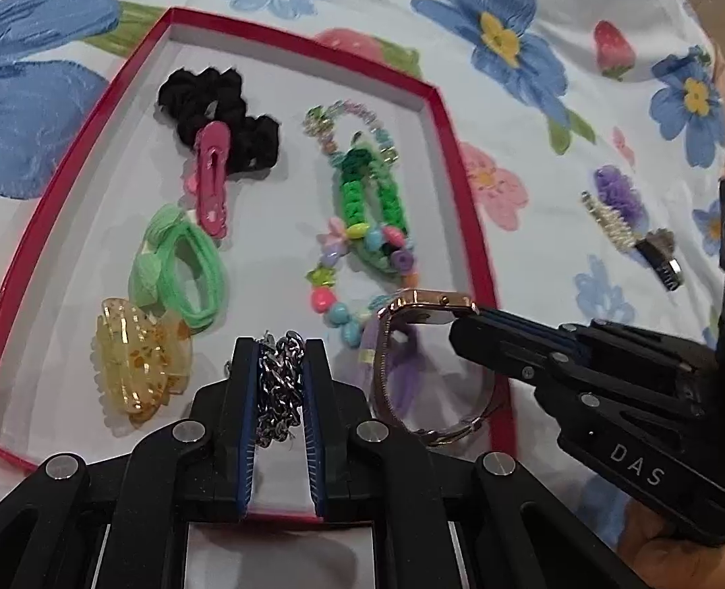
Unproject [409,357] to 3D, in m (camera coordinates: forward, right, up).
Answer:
(0.196, 0.023, -0.030)

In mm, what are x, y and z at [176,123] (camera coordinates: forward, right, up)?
(198, -100, 94)

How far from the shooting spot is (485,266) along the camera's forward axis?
0.725ft

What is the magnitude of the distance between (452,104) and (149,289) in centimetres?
29.8

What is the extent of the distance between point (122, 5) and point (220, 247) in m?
0.21

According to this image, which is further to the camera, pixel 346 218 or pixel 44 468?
pixel 346 218

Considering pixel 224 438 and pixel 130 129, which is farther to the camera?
pixel 130 129

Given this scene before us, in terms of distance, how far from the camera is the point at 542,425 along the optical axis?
0.22 metres

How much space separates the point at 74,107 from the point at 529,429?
305 millimetres

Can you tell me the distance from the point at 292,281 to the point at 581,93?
60.5cm

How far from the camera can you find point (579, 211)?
1.214ft

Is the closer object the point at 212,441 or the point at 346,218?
the point at 212,441

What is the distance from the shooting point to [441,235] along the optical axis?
0.25 m

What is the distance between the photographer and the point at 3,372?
107 mm

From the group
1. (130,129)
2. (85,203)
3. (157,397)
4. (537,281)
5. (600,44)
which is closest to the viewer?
(157,397)

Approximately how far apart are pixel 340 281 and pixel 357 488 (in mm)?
139

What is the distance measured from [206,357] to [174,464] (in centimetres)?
9.5

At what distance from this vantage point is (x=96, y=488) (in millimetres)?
61

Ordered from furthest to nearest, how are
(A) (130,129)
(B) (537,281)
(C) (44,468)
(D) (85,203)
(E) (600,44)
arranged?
(E) (600,44) → (B) (537,281) → (A) (130,129) → (D) (85,203) → (C) (44,468)

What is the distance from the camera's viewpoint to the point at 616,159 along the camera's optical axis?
537mm

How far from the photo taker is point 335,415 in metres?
0.09

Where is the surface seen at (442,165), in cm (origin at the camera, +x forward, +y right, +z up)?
(27.3, 5.7, 8.6)

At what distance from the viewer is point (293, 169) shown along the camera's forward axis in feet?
0.74
